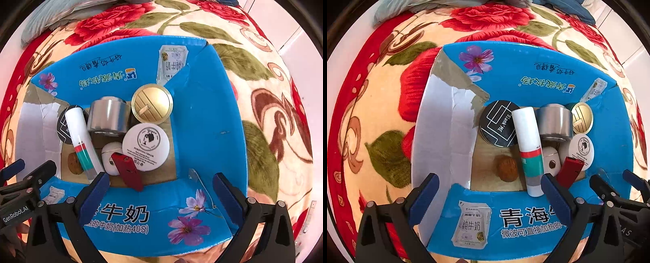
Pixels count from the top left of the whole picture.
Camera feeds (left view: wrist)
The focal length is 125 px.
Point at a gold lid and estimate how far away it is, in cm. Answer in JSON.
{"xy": [152, 105], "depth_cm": 17.9}
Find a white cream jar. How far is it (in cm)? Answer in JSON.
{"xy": [146, 146], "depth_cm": 16.7}
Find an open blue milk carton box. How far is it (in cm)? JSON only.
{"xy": [210, 125], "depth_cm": 14.2}
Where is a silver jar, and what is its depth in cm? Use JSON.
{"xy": [108, 117], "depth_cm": 15.4}
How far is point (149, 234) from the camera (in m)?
0.108
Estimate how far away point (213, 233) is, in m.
0.094
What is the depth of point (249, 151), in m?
0.203
